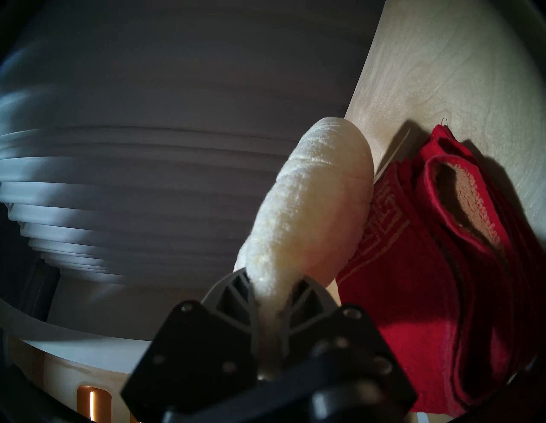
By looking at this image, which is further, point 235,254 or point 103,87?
point 235,254

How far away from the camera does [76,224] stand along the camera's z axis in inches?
48.98

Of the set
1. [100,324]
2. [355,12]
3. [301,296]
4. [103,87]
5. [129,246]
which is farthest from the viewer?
[100,324]

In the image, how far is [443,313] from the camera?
104 mm

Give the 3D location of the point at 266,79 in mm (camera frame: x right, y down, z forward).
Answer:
(-14, -485, 733)

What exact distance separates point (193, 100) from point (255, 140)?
298 mm

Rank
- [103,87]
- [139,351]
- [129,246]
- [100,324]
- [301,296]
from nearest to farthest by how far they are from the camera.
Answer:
[301,296], [103,87], [139,351], [129,246], [100,324]

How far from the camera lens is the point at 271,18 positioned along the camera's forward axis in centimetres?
58.3

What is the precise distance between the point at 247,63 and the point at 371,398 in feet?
2.839

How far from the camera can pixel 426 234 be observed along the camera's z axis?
11.5cm

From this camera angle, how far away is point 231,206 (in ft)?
3.936

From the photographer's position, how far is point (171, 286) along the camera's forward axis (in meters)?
2.013

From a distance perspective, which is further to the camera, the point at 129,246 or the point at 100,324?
the point at 100,324

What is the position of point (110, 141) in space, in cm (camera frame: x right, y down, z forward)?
(-72.4, -31.0, 84.9)

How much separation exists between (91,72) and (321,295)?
3.443 ft

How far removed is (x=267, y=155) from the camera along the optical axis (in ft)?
3.184

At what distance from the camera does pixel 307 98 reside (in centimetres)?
79.5

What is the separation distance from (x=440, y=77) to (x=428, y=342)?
206mm

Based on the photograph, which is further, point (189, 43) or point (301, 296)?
point (189, 43)

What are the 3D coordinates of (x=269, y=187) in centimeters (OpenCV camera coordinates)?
(-0.5, -12.3, 110.9)

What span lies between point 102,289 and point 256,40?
2.548 meters

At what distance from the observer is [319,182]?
0.390 feet

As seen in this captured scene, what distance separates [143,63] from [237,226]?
0.973 metres
